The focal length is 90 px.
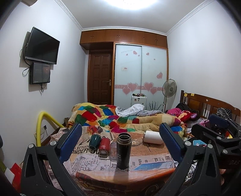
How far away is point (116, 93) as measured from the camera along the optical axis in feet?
8.00

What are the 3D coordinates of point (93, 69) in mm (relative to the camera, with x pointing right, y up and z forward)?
(-893, 915, 2898)

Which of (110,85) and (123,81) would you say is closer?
(123,81)

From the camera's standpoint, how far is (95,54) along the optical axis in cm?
282.0

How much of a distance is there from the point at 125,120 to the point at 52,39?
65.21 inches

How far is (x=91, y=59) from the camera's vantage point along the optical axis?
284.0cm

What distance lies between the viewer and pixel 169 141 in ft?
0.28

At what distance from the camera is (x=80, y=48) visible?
2.25 meters

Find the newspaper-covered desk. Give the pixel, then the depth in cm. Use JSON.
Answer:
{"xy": [152, 156], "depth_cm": 43.1}

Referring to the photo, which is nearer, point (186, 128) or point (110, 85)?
point (186, 128)

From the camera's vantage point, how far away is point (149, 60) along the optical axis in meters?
2.27

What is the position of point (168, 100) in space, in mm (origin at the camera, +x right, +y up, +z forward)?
(1320, -75, 2345)

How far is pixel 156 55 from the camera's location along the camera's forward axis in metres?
2.24

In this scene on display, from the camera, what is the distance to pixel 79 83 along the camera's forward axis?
2529 mm

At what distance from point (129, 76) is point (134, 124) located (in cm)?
162.5

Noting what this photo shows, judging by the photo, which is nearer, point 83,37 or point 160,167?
point 160,167

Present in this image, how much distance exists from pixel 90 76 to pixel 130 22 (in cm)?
210.1

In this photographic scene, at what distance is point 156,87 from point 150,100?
1.288 feet
